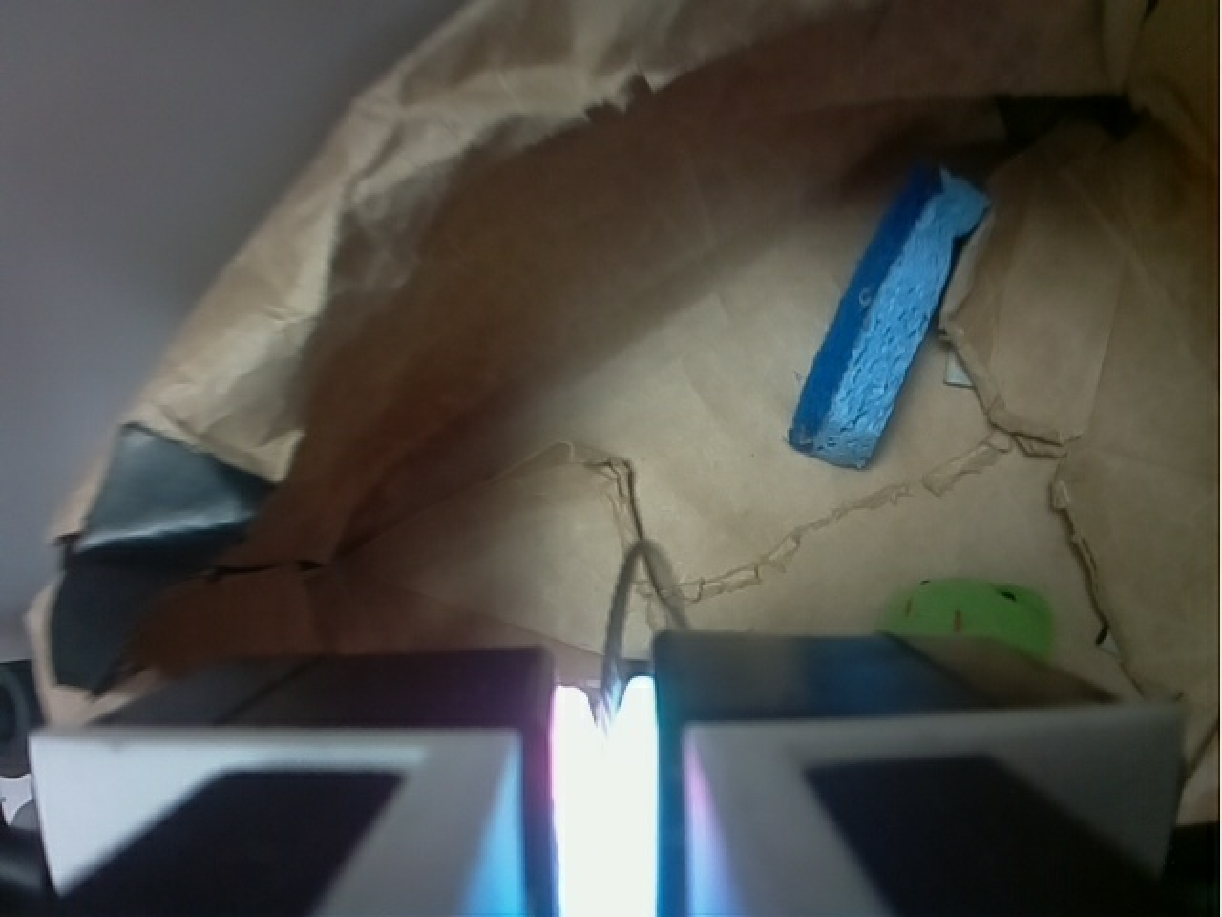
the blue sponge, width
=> 2.2 cm
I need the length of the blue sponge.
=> 7.5 cm
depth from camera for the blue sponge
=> 14.6 cm
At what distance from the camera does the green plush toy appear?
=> 15.9 cm
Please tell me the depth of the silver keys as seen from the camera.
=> 17.8 cm
